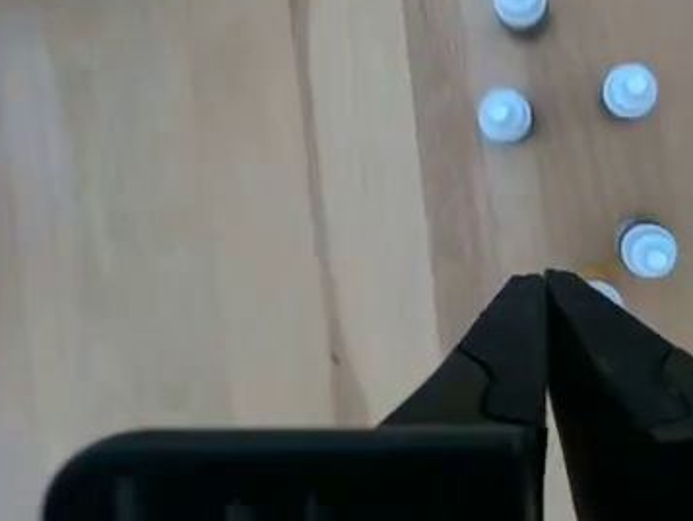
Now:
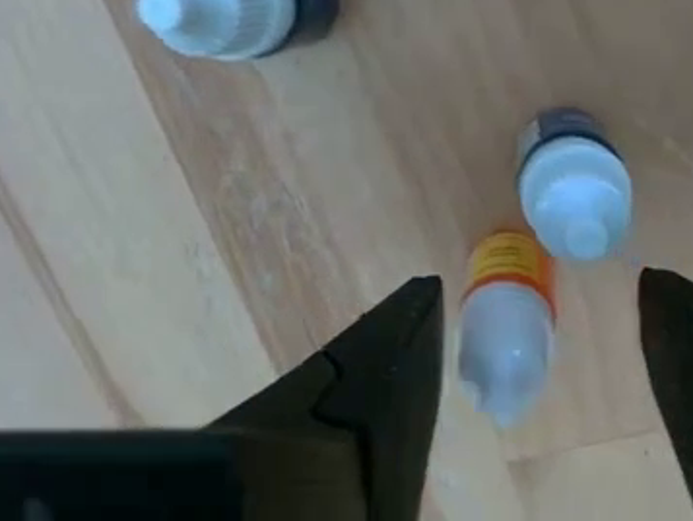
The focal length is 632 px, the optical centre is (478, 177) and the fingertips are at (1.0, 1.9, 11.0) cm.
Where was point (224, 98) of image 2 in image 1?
[459, 159]
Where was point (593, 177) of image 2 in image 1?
[658, 241]
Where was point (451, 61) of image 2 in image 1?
[587, 171]
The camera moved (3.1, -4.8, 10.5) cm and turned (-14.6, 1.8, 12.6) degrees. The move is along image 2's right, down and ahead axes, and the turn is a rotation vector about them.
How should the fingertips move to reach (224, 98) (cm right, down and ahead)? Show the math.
In image 1: (459, 159)
Lens distortion: small
Corrected for the turn = (459, 159) rotated by (14.6, -1.8, -12.6) degrees = (416, 1)
Shift in x = 416 - 224 = 192 px
Pixels from centre = 416 - 478 = -62 px
Depth = (focal length × move right - pixels from centre × move ahead) / shift = (632 × 3.1 - (-62) × 10.5) / 192 = (1959.2 - (-651)) / 192 = 2610.2 / 192 = 13.6 cm
Right of the camera = (x - centre x) × depth / focal length = (224 - 478) × 13.6 / 632 = -5.5 cm
Down from the camera = (y - centre y) × depth / focal length = (98 - 177) × 13.6 / 632 = -1.7 cm
Offset = (right, down, depth) - fingertips = (-5.5, -1.7, 13.6) - (1.0, 1.9, 11.0) = (-6.5, -3.6, 2.6) cm
Between the fingers? no
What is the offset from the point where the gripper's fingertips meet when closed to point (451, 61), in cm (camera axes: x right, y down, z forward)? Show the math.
In image 1: (587, 171)
Lens distortion: small
Corrected for the turn = (587, 171) rotated by (14.6, -1.8, -12.6) degrees = (548, -15)
Shift in x = 548 - 451 = 97 px
Pixels from centre = 548 - 478 = 70 px
Depth = (focal length × move right - pixels from centre × move ahead) / shift = (632 × 3.1 - 70 × 10.5) / 97 = (1959.2 - 735) / 97 = 1224.2 / 97 = 12.6 cm
Right of the camera = (x - centre x) × depth / focal length = (451 - 478) × 12.6 / 632 = -0.5 cm
Down from the camera = (y - centre y) × depth / focal length = (61 - 177) × 12.6 / 632 = -2.3 cm
Offset = (right, down, depth) - fingertips = (-0.5, -2.3, 12.6) - (1.0, 1.9, 11.0) = (-1.5, -4.2, 1.6) cm
Between the fingers? no
